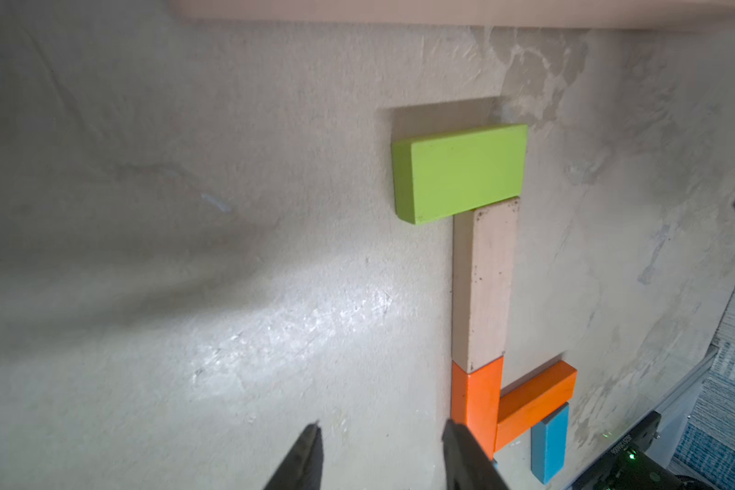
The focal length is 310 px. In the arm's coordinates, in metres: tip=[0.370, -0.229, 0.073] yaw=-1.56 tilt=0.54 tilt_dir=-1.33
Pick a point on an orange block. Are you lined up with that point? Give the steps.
Orange block: pixel (533, 401)
Going straight down, the gripper lands at: (337, 357)
Error right in the image ≈ 0.143 m
Error up in the image ≈ -0.082 m
Image right, in the arm's axes = (cos(yaw), sin(yaw)) = (cos(-1.56), sin(-1.56)) = (0.011, -1.000)
Image up, in the arm's axes = (-sin(yaw), cos(yaw)) = (1.000, 0.011)
Move = error right × image right + error up × image up = 0.143 × (0.011, -1.000) + (-0.082) × (1.000, 0.011) = (-0.080, -0.144) m
New position = tip + move = (0.370, -0.229) + (-0.080, -0.144) = (0.290, -0.373) m
Distance to move = √((-0.080)² + (-0.144)²) = 0.165 m
Lined up (within 0.02 m)? 0.165 ≥ 0.02, so no
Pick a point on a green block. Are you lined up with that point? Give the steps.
Green block: pixel (460, 170)
Going straight down, the gripper lands at: (337, 357)
Error right in the image ≈ 0.049 m
Error up in the image ≈ 0.073 m
Image right, in the arm's axes = (cos(yaw), sin(yaw)) = (cos(-1.56), sin(-1.56)) = (0.011, -1.000)
Image up, in the arm's axes = (-sin(yaw), cos(yaw)) = (1.000, 0.011)
Move = error right × image right + error up × image up = 0.049 × (0.011, -1.000) + 0.073 × (1.000, 0.011) = (0.074, -0.048) m
New position = tip + move = (0.370, -0.229) + (0.074, -0.048) = (0.444, -0.277) m
Distance to move = √(0.074² + (-0.048)²) = 0.088 m
Lined up (within 0.02 m)? 0.088 ≥ 0.02, so no
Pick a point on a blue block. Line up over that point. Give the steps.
Blue block: pixel (551, 431)
Going straight down, the gripper lands at: (337, 357)
Error right in the image ≈ 0.175 m
Error up in the image ≈ -0.125 m
Image right, in the arm's axes = (cos(yaw), sin(yaw)) = (cos(-1.56), sin(-1.56)) = (0.011, -1.000)
Image up, in the arm's axes = (-sin(yaw), cos(yaw)) = (1.000, 0.011)
Move = error right × image right + error up × image up = 0.175 × (0.011, -1.000) + (-0.125) × (1.000, 0.011) = (-0.123, -0.176) m
New position = tip + move = (0.370, -0.229) + (-0.123, -0.176) = (0.247, -0.405) m
Distance to move = √((-0.123)² + (-0.176)²) = 0.215 m
Lined up before moving (within 0.02 m)? 0.215 ≥ 0.02, so no
